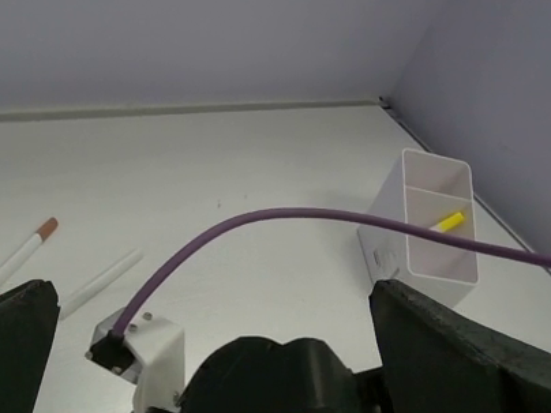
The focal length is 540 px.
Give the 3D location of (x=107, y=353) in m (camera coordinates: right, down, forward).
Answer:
(-0.097, 0.085, 0.297)

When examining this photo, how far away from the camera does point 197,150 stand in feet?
2.443

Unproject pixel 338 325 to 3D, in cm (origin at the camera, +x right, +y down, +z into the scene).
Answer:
(7.0, 13.3, 59.8)

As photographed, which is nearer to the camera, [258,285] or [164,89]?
[258,285]

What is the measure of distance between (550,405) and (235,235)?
58.3 centimetres

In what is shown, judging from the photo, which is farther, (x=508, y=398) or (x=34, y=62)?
(x=34, y=62)

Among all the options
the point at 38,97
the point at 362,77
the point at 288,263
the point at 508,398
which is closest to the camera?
the point at 508,398

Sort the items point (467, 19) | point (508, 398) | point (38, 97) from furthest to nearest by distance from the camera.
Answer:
point (467, 19) > point (38, 97) > point (508, 398)

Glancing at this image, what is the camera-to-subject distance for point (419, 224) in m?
0.672

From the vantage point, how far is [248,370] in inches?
9.28

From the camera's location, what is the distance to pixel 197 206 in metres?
0.660

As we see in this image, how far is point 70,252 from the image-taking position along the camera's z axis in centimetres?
54.0

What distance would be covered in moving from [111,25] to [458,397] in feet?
2.301

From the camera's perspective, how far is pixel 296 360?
0.750ft

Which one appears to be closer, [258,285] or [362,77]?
[258,285]

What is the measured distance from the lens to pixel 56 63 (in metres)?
0.691

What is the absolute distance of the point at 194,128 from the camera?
782mm

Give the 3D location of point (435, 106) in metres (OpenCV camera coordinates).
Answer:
(0.296, -0.184, 1.026)

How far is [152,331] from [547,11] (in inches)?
31.70

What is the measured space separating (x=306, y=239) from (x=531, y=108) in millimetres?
457

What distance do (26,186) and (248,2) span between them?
413 millimetres

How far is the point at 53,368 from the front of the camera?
0.443 m

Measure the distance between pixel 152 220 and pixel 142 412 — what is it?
1.171 feet
